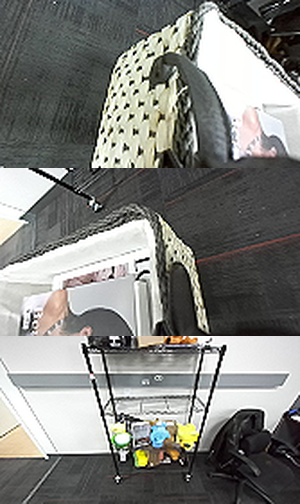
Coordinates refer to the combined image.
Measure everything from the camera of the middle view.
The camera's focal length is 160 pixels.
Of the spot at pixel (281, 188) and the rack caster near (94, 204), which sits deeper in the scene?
rack caster near (94, 204)
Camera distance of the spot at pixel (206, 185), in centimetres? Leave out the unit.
69.9
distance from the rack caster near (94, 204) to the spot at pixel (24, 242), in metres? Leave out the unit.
1.303
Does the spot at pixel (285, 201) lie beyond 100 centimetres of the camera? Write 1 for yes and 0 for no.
0
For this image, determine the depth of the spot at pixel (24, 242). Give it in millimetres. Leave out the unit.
1770
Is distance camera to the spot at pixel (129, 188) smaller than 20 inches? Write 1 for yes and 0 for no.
0
